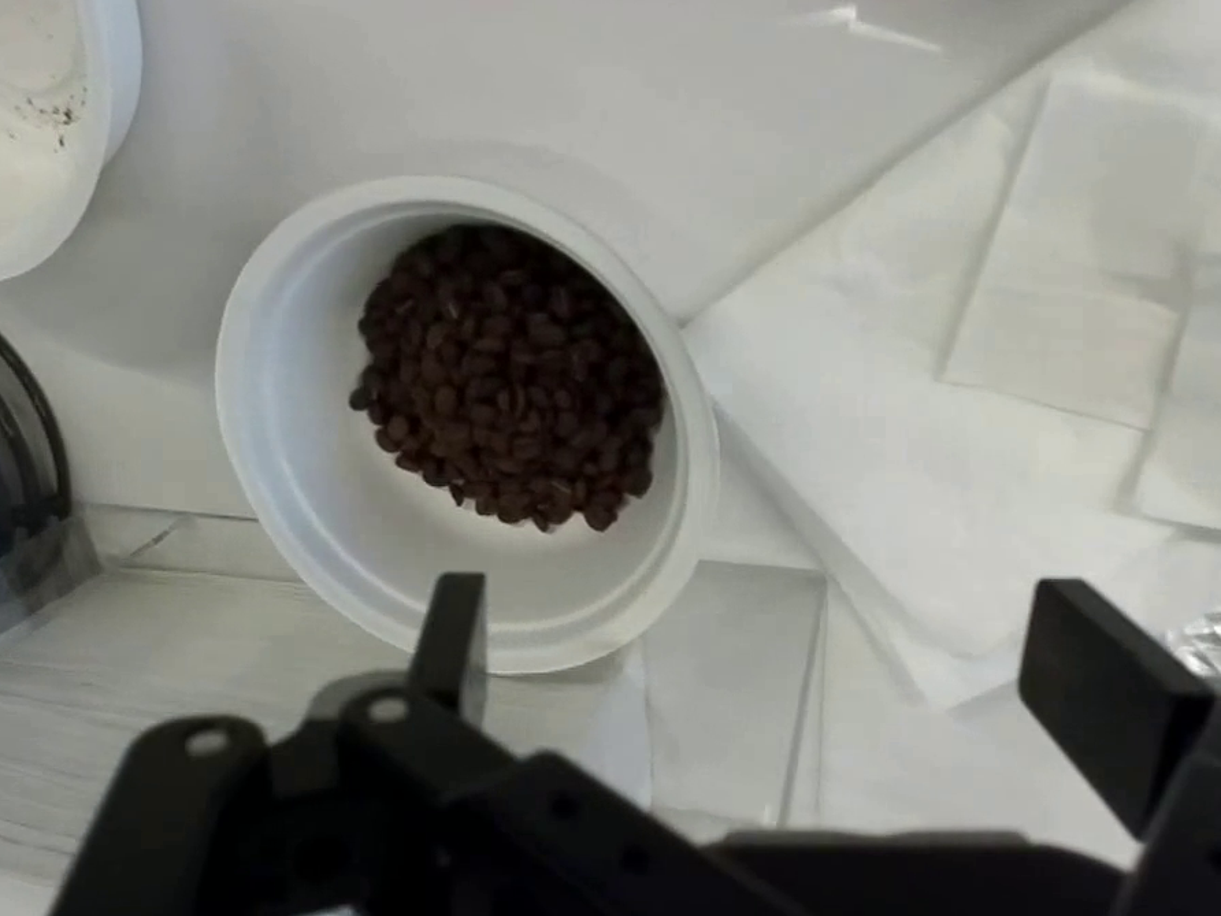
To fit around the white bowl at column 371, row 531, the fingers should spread 15.4 centimetres.
